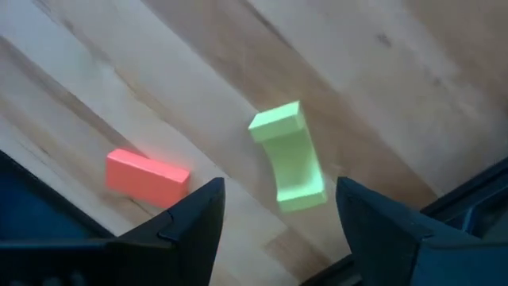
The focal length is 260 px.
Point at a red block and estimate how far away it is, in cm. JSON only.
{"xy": [146, 176], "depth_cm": 19.1}
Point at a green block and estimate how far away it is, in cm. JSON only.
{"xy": [288, 155], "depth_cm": 15.9}
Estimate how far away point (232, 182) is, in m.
0.194
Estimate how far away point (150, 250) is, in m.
0.047
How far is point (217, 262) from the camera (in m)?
0.227
